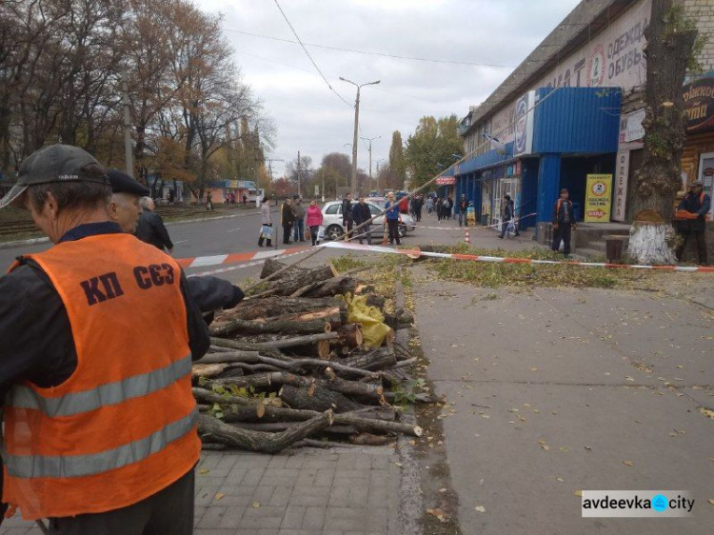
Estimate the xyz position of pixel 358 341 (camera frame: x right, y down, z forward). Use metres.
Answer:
(0.01, 0.72, 5.04)

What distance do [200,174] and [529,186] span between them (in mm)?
39552

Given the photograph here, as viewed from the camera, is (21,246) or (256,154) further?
(256,154)

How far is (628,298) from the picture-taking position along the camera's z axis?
8.20 meters

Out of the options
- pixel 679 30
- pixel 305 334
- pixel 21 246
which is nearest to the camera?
pixel 305 334

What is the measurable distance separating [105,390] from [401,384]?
140 inches

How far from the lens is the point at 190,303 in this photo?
1829 mm

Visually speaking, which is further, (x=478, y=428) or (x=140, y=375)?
(x=478, y=428)

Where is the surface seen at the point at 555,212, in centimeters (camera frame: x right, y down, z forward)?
(515, -142, 1334)

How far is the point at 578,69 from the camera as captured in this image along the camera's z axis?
19.1m

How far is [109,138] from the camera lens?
37.7 metres

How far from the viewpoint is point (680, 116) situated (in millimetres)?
10859

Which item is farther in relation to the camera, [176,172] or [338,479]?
[176,172]

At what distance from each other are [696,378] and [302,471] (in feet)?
13.0

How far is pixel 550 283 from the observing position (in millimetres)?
9500

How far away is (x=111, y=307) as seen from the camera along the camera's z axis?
1473 mm

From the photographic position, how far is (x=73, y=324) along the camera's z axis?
55.0 inches

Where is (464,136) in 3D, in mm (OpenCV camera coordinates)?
(9412, -11504, 45219)

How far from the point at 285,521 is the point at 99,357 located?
6.35ft

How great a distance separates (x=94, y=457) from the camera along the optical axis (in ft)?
4.81

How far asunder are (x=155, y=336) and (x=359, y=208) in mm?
15645

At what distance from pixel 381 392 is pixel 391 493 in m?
1.15

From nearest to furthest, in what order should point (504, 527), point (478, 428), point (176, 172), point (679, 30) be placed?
point (504, 527)
point (478, 428)
point (679, 30)
point (176, 172)
